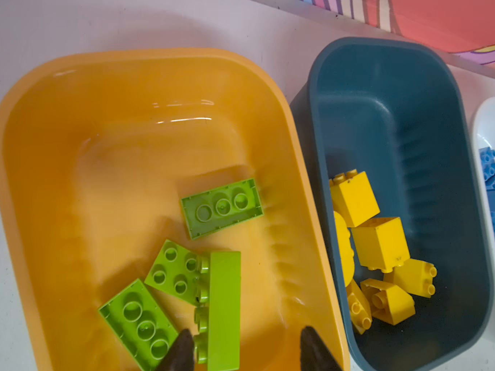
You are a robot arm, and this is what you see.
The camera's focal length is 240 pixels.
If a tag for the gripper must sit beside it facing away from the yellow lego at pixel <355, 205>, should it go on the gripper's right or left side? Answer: left
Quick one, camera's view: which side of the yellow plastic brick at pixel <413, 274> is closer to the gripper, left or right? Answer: left
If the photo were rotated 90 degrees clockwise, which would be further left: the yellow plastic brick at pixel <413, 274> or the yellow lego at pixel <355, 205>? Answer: the yellow plastic brick
